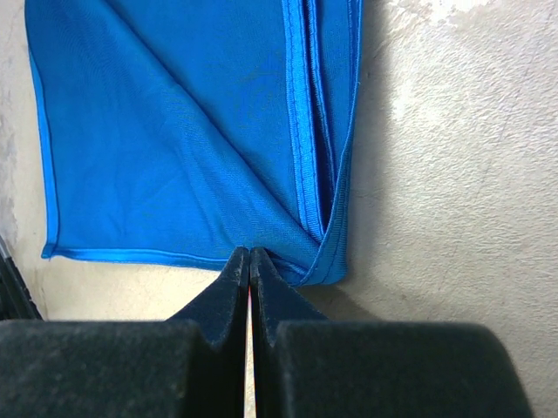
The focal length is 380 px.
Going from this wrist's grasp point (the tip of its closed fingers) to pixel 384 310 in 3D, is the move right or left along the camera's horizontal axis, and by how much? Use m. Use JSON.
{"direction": "right", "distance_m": 0.044}

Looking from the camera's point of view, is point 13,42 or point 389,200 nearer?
point 389,200

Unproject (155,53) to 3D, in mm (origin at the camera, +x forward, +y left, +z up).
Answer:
(188, 63, 79)

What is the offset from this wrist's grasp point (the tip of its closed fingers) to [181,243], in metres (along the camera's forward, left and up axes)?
(0.038, 0.037, 0.000)

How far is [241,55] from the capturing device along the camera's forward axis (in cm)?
14.8

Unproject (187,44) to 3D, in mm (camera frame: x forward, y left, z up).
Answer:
(171, 42, 75)

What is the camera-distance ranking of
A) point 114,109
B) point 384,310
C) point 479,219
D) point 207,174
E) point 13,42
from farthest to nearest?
point 13,42
point 114,109
point 207,174
point 384,310
point 479,219

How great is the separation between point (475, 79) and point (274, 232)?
7.8cm

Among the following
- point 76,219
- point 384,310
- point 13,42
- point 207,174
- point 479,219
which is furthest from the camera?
point 13,42

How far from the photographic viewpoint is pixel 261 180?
0.147 m

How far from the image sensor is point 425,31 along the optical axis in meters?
0.104

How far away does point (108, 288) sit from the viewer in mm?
262

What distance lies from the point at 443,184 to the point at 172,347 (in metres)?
0.092

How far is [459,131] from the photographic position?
0.330ft

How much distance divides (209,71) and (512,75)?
11.3cm

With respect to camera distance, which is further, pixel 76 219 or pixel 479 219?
pixel 76 219

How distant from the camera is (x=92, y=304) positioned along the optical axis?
0.286m

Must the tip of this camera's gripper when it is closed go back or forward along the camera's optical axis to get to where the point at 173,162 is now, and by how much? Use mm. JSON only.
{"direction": "forward", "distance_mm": 37}

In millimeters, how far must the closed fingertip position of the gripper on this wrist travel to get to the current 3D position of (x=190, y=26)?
105

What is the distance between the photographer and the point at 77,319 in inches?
12.32

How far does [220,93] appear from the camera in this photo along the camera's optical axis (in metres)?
0.159

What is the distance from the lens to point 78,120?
0.814ft

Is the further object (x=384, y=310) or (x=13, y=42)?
(x=13, y=42)

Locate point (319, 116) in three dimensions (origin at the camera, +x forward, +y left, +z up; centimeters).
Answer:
(12.5, -1.3, 3.0)

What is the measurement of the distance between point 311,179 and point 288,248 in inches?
1.04

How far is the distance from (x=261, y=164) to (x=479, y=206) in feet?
0.250

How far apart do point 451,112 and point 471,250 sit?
0.119ft
